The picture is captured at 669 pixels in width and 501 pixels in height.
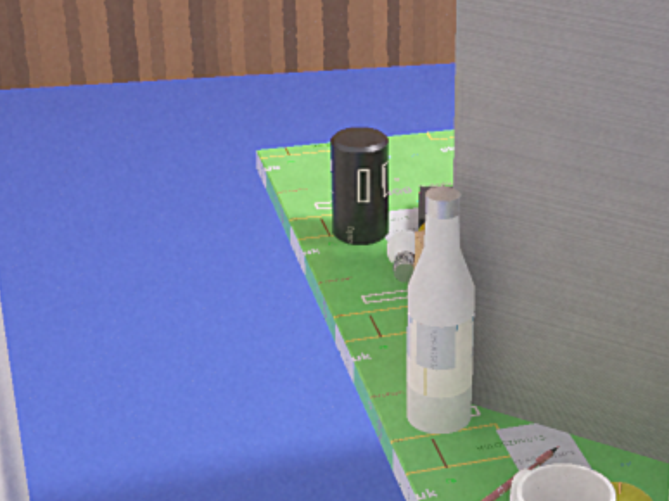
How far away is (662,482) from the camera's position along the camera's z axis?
4.206 feet

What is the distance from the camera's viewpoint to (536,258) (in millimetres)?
1290

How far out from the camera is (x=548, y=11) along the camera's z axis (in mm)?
1184

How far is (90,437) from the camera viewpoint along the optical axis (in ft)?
8.33

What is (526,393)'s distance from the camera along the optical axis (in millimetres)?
1359

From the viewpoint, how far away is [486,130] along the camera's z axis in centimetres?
126.3

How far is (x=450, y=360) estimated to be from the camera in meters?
1.32

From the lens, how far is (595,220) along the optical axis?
1.24 meters
